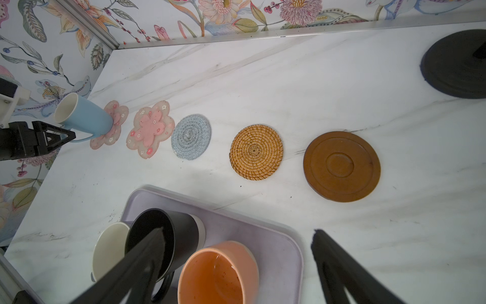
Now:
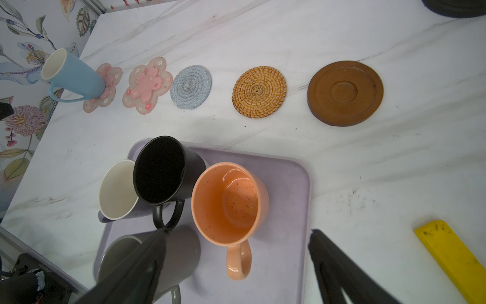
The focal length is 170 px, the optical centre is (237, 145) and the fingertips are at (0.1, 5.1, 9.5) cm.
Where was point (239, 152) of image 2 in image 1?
[232, 216]
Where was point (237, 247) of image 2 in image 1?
out of view
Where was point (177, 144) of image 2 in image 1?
[168, 219]
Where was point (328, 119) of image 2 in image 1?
[323, 193]
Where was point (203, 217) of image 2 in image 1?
[189, 299]
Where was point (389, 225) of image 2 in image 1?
out of view
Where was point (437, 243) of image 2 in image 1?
out of view
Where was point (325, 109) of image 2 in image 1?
[320, 181]
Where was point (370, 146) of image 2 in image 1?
[367, 228]
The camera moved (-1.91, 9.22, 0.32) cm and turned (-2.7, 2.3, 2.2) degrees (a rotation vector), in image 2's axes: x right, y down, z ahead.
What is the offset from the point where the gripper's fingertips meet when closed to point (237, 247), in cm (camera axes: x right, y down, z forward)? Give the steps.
In image 1: out of view, so can't triangulate
Estimated depth ≈ 19.4 cm
Right of the camera ≈ 0.0 cm
Down from the camera ≈ 10.8 cm
Offset = (right, down, depth) - fingertips = (0.0, 10.8, 19.4) - (0.1, 5.1, 9.5) = (-0.1, 5.7, 9.9) cm
Between the fingers? no
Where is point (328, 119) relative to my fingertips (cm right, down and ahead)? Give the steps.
In image 1: (323, 193)
Lens distortion: small, but non-square pixels can throw off triangulation
Estimated depth ≈ 27.4 cm
Right of the camera ≈ 14.7 cm
Down from the camera ≈ -3.9 cm
Offset = (right, down, depth) - fingertips = (14.7, -3.9, 27.4) - (0.1, 5.1, 9.5) = (14.6, -9.0, 17.9) cm
Between the fingers? no
